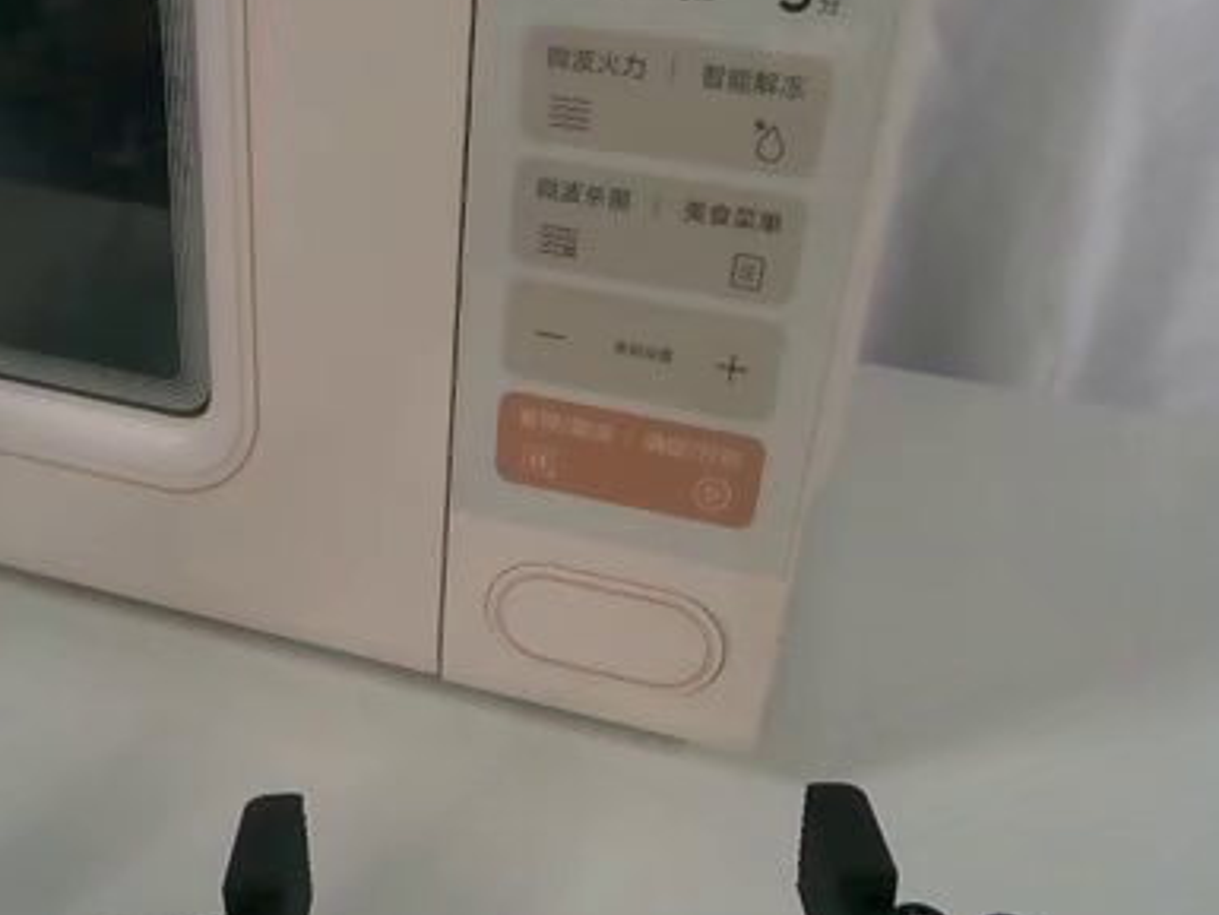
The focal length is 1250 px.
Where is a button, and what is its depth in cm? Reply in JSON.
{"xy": [606, 631], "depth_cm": 29.9}
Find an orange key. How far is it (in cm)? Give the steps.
Position in the image: (631, 457)
Edge pixels: (497, 433), (757, 486)
Size in the image = √((757 - 497)² + (486 - 433)²) = 265 px
True size ≈ 5.9 cm
Depth = focal length × true size / size in the image = 1250 × 5.9 / 265 = 27.8 cm
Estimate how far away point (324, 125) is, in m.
0.263
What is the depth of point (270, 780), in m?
0.304
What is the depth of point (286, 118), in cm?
26.5
